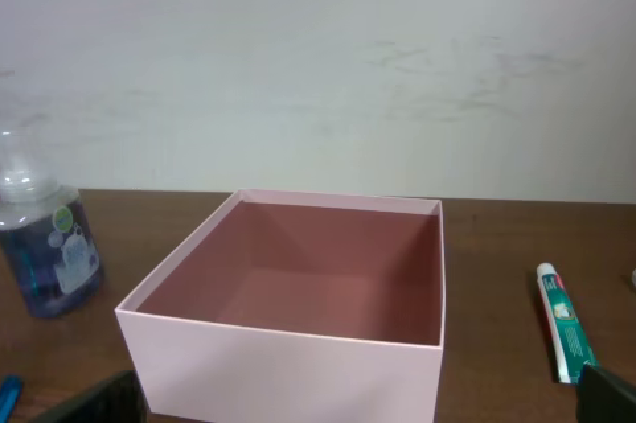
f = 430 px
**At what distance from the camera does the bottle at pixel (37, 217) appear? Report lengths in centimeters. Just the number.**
35.9

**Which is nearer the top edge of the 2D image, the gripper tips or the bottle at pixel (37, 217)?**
The bottle at pixel (37, 217)

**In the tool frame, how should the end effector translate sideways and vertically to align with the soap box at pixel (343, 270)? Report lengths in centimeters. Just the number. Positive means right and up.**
(-0.8, -14.3)

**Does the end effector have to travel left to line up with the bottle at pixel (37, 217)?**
Yes

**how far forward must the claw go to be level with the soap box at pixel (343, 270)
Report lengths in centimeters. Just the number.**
31.3

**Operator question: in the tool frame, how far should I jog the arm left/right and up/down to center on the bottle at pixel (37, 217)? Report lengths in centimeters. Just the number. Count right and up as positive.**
(-26.5, -6.3)

